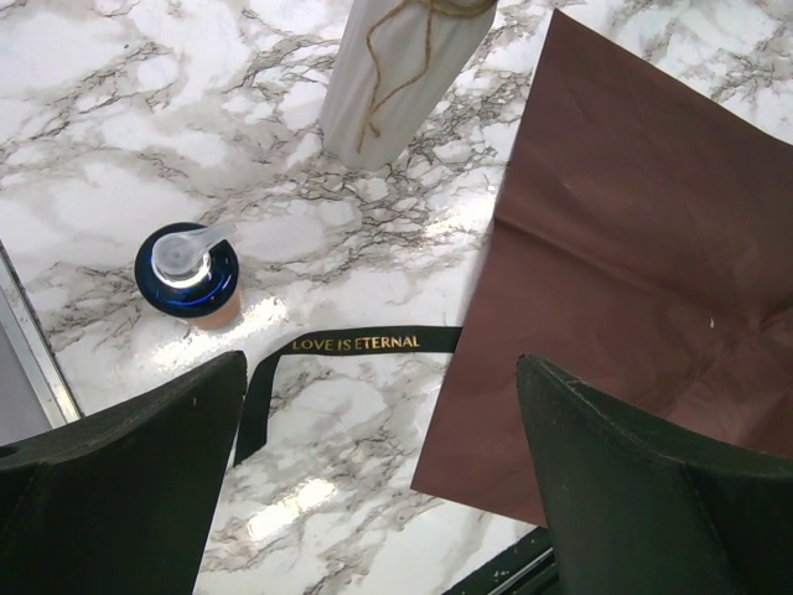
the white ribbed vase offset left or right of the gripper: 6 millimetres right
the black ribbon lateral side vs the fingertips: left
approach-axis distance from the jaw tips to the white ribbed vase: 206 millimetres
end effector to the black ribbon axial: 174 millimetres
